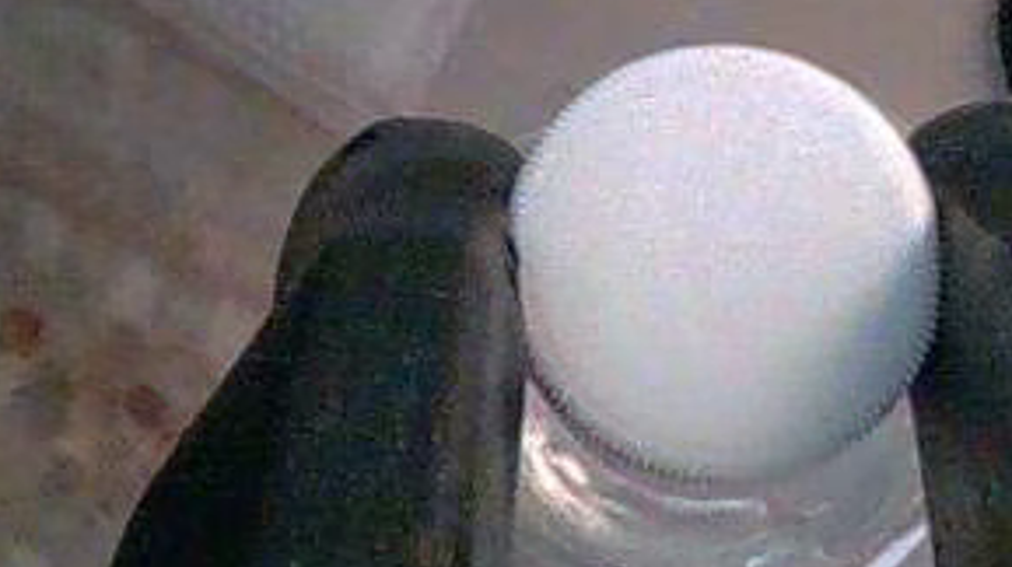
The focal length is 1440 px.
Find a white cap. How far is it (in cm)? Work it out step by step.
Position in the image: (726, 236)
Endpoints: (724, 47), (724, 477)
Size in pixels = 477 − 47 = 430 px
Actual size ≈ 2.7 cm
Distance from the camera = focal length × actual size / size in pixels = 1440 × 2.7 / 430 = 9.0 cm
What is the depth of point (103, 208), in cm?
72.5
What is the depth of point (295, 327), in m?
0.072
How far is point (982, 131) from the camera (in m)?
0.094
